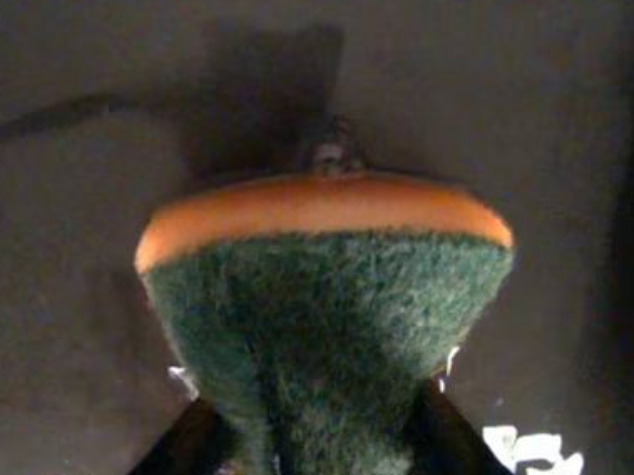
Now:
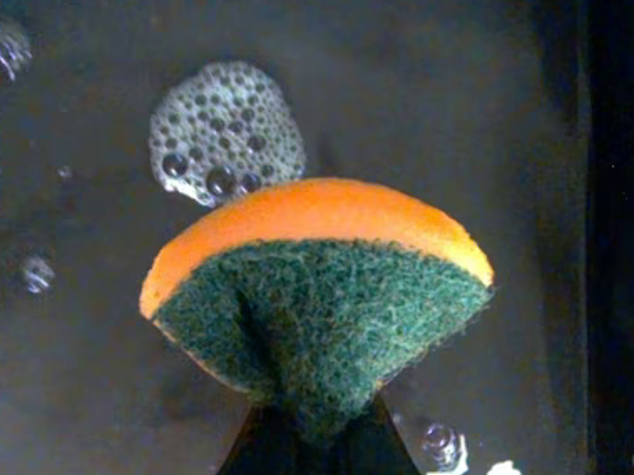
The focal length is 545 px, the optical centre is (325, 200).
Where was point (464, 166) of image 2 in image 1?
[581, 56]
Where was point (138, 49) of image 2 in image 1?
out of view
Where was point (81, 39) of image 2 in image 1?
out of view
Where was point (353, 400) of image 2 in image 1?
on the gripper
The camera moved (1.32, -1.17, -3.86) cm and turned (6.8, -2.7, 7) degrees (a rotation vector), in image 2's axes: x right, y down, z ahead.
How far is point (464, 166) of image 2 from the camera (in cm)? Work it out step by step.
Same point in image 1: (581, 56)
Lens distortion: small
With the camera's turn undone = (581, 56) rotated by (-6.8, 2.7, -7) degrees = (590, 90)
Disparity in x = 590 - 464 = 126 px
Pixels from centre = 590 - 325 = 265 px
Depth = (focal length * move right - pixels from centre * move ahead) / disparity = (545 * 1.32 - 265 * (-3.86)) / 126 = (719.4 - (-1022.9)) / 126 = 1742.3 / 126 = 13.8 cm
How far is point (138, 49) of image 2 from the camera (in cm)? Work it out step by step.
Same point in image 1: out of view, so can't triangulate
Depth by eye ≈ 12.9 cm
